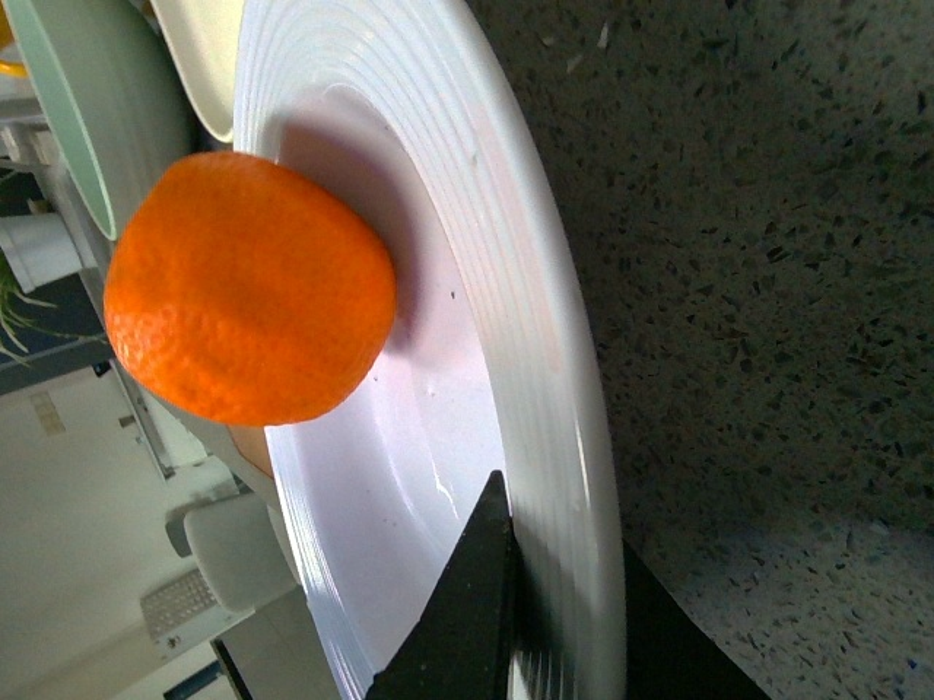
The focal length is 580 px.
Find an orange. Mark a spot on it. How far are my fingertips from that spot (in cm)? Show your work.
Where the fingertips would meet: at (513, 487), depth ~ 10.0 cm
Orange: at (251, 288), depth ~ 12.9 cm
Forward = object depth - fingertip depth = 12.9 - 10.0 = 2.9 cm
Right of the fingertips ~ -5.6 cm
Down from the fingertips ~ -3.8 cm
Straight-line distance = sqrt(forward**2 + right**2 + down**2) = sqrt(2.9**2 + (-5.6)**2 + (-3.8)**2) = 7.4 cm
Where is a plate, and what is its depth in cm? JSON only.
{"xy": [381, 98], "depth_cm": 9.7}
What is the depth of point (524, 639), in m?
0.09
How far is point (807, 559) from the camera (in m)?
0.11
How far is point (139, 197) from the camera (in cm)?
28.9
